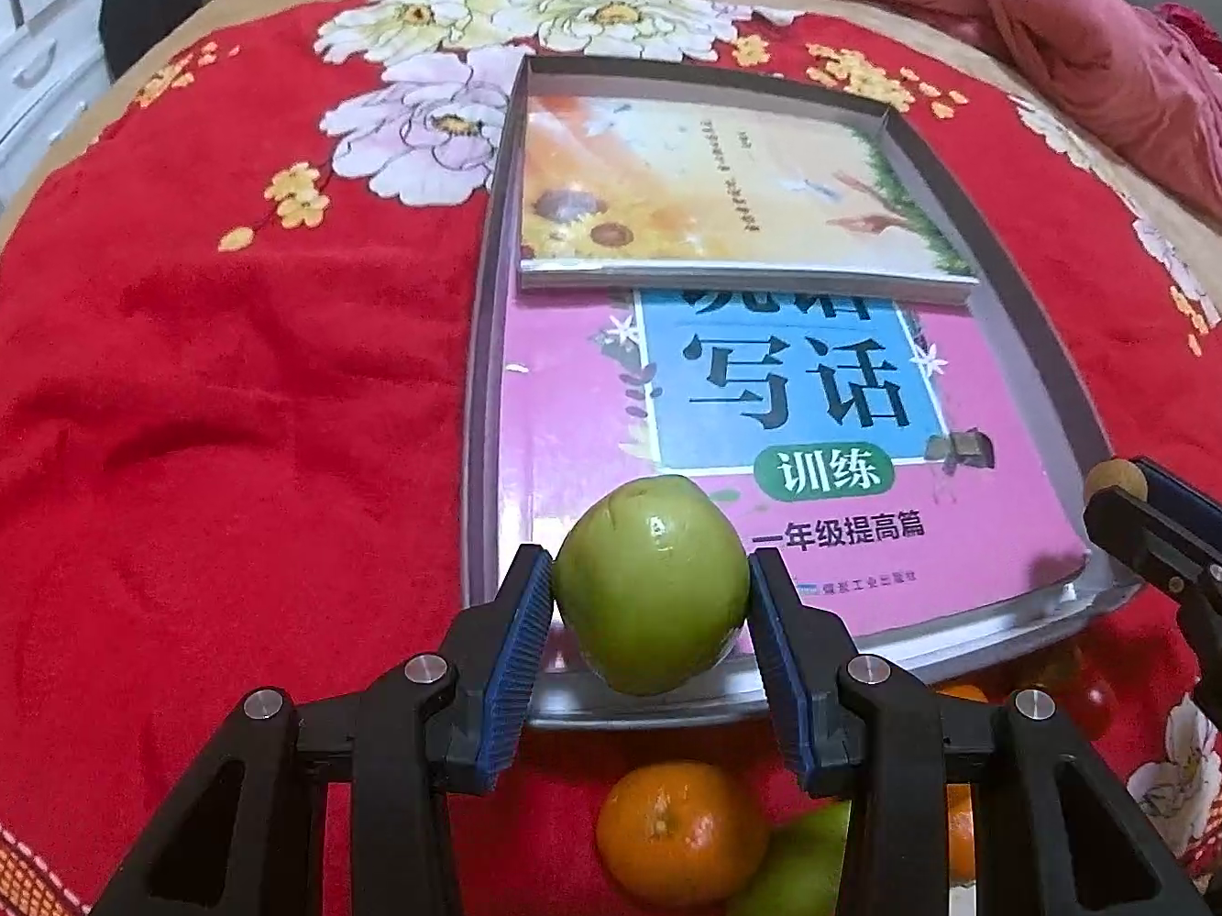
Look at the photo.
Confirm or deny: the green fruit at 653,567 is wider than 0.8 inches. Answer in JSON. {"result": true}
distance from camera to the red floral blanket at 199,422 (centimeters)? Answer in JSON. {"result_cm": 15.7}
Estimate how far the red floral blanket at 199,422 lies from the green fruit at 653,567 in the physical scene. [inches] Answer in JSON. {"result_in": 7.0}
